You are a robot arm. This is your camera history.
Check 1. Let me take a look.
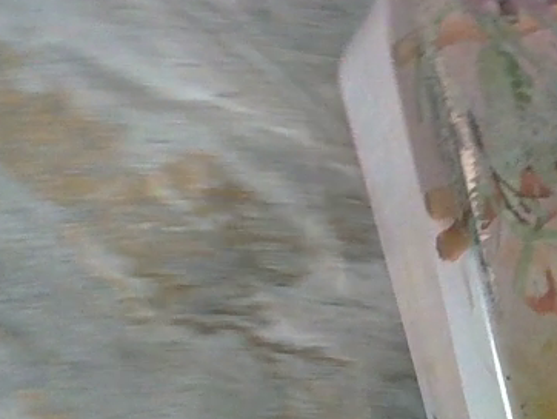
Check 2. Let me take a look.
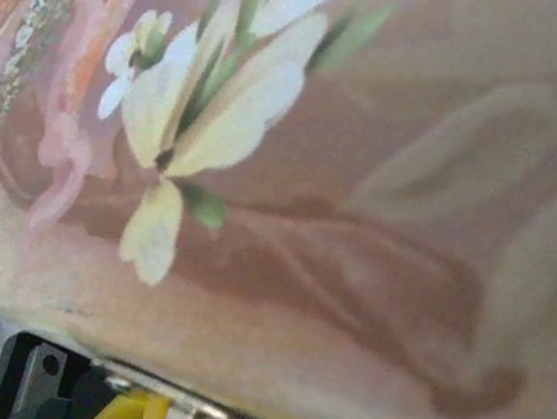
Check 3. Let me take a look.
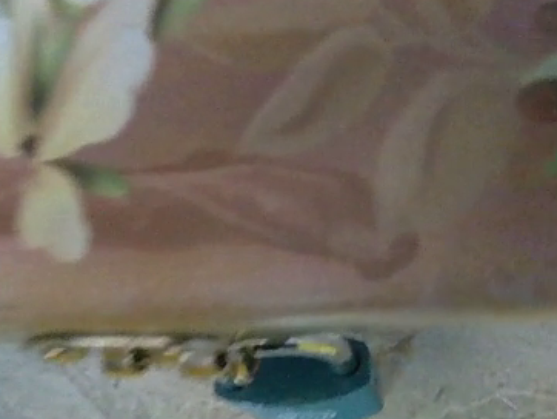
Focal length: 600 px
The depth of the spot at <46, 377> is 7 in.
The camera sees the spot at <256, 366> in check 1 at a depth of 7 in.
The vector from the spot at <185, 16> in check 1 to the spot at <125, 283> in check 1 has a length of 3 in.
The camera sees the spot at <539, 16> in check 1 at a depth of 4 in.
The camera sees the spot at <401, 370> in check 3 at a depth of 5 in.
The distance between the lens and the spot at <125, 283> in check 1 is 7 in.
